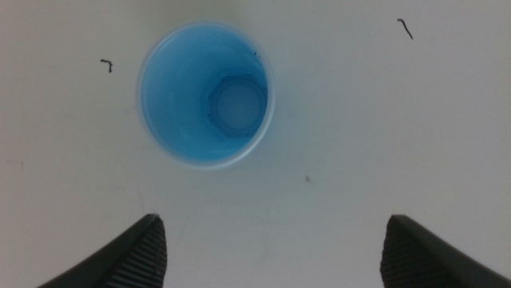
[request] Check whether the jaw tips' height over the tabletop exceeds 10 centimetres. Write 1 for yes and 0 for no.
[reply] 1
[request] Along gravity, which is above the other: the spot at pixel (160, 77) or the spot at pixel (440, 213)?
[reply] the spot at pixel (160, 77)
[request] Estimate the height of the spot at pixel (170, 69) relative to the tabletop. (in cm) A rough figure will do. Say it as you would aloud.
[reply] seven centimetres
